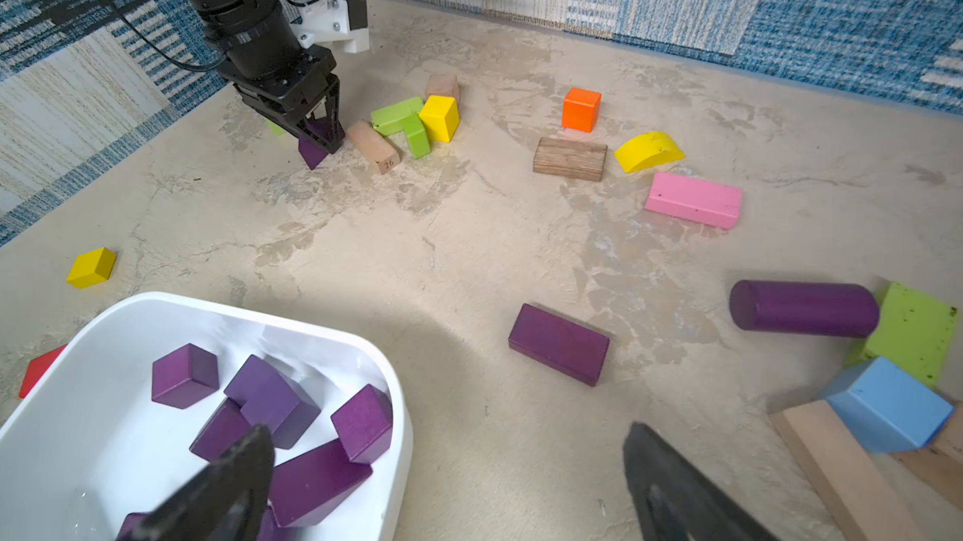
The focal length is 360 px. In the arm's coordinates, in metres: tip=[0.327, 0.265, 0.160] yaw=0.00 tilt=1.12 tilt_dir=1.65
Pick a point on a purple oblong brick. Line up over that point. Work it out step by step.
Purple oblong brick: pixel (558, 343)
Where the gripper would land: (493, 499)
Gap right in the picture: about 0.049 m
Gap up in the picture: about 0.079 m
Picture right, in the arm's axes = (cos(yaw), sin(yaw)) = (cos(0.00), sin(0.00)) = (1.000, 0.000)
Picture up, in the arm's axes = (-sin(yaw), cos(yaw)) = (0.000, 1.000)
Move = gap right * picture right + gap up * picture up = 0.049 * (1.000, 0.000) + 0.079 * (0.000, 1.000) = (0.049, 0.079) m
New position = tip + move = (0.327, 0.265) + (0.049, 0.079) = (0.376, 0.344) m
Length of the move = sqrt(0.049^2 + 0.079^2) = 0.093 m
Lined up before the move (within 0.02 m)? 0.093 >= 0.02, so no
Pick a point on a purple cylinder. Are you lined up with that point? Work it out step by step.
Purple cylinder: pixel (804, 307)
Where the gripper would land: (493, 499)
Gap right in the picture: about 0.189 m
Gap up in the picture: about 0.085 m
Picture right, in the arm's axes = (cos(yaw), sin(yaw)) = (cos(0.00), sin(0.00)) = (1.000, 0.000)
Picture up, in the arm's axes = (-sin(yaw), cos(yaw)) = (0.000, 1.000)
Move = gap right * picture right + gap up * picture up = 0.189 * (1.000, 0.000) + 0.085 * (0.000, 1.000) = (0.189, 0.085) m
New position = tip + move = (0.327, 0.265) + (0.189, 0.085) = (0.516, 0.350) m
Length of the move = sqrt(0.189^2 + 0.085^2) = 0.207 m
Lined up (within 0.02 m)? 0.207 >= 0.02, so no
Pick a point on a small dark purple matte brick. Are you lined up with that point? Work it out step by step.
Small dark purple matte brick: pixel (312, 153)
Where the gripper would land: (493, 499)
Gap right in the picture: about -0.172 m
Gap up in the picture: about 0.289 m
Picture right, in the arm's axes = (cos(yaw), sin(yaw)) = (cos(0.00), sin(0.00)) = (1.000, 0.000)
Picture up, in the arm's axes = (-sin(yaw), cos(yaw)) = (0.000, 1.000)
Move = gap right * picture right + gap up * picture up = -0.172 * (1.000, 0.000) + 0.289 * (0.000, 1.000) = (-0.172, 0.289) m
New position = tip + move = (0.327, 0.265) + (-0.172, 0.289) = (0.155, 0.554) m
Length of the move = sqrt((-0.172)^2 + 0.289^2) = 0.336 m
Lined up (within 0.02 m)? 0.336 >= 0.02, so no
